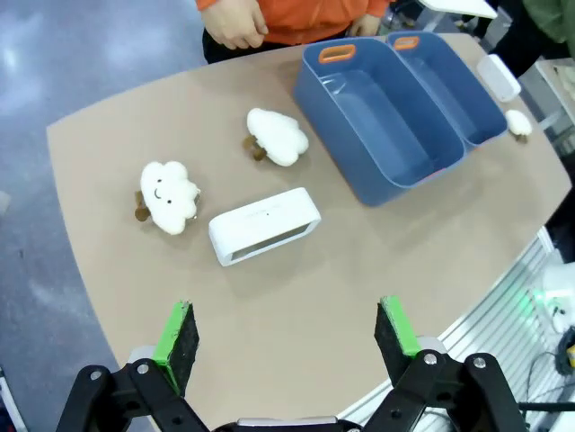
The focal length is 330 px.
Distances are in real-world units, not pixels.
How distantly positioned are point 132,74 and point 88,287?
157.8 cm

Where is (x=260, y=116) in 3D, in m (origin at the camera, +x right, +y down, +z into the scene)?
(-0.041, -0.157, 0.473)

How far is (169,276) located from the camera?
0.405 meters

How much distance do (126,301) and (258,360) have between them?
0.189m

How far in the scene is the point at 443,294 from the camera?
0.491 metres

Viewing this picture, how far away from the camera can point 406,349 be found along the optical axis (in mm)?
101

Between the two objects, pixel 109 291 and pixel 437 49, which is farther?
pixel 437 49

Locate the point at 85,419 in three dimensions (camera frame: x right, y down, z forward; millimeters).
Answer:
(-55, 54, 65)

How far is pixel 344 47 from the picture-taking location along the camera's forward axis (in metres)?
0.520

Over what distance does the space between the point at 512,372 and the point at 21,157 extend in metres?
2.181

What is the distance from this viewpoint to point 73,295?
1153 millimetres

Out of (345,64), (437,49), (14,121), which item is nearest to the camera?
(345,64)

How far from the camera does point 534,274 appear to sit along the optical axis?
76.6 cm

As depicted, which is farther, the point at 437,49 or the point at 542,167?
the point at 542,167

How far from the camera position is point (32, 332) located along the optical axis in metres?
1.053

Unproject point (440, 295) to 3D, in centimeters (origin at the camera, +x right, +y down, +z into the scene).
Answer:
(25.4, 12.3, 48.9)

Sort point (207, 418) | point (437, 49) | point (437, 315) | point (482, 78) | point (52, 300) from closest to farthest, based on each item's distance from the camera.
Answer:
1. point (207, 418)
2. point (437, 315)
3. point (437, 49)
4. point (482, 78)
5. point (52, 300)

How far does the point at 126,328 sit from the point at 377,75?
2.006 feet

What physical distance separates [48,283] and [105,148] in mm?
1107

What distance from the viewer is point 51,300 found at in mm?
1121

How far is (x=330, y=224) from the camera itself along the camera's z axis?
0.483 meters

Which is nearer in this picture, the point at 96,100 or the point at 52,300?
the point at 52,300

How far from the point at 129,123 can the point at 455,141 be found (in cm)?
54.0
